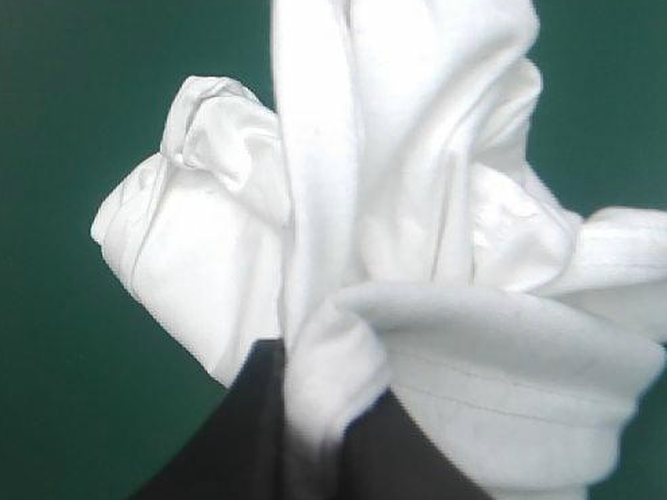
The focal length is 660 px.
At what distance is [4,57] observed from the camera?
58.6 centimetres

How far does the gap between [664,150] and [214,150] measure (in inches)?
8.60

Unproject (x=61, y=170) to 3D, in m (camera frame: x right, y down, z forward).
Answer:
(-0.206, -0.060, 0.494)

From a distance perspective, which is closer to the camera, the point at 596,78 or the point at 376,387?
the point at 376,387

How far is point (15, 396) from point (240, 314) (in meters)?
0.198

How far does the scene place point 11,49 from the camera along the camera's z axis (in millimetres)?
585

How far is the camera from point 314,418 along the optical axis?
9.7 centimetres

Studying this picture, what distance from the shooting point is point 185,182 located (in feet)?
1.259

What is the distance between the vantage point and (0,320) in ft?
1.563

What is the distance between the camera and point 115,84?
49.2 centimetres

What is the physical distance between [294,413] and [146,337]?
32.2 centimetres

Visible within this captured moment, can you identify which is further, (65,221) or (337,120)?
(65,221)

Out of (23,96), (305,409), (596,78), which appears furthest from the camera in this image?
(23,96)

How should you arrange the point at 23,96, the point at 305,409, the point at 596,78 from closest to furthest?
the point at 305,409 < the point at 596,78 < the point at 23,96

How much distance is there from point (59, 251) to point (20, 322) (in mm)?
56

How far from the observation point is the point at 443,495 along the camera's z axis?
0.247 feet

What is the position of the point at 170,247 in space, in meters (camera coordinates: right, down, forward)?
(-0.092, -0.002, 0.373)

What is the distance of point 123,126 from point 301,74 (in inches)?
15.12

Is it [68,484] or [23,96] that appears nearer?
[68,484]

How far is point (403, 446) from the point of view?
8.6cm

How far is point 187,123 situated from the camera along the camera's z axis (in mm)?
371

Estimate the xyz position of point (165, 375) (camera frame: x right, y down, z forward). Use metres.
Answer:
(-0.097, 0.072, 0.386)

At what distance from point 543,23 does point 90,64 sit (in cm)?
35.1
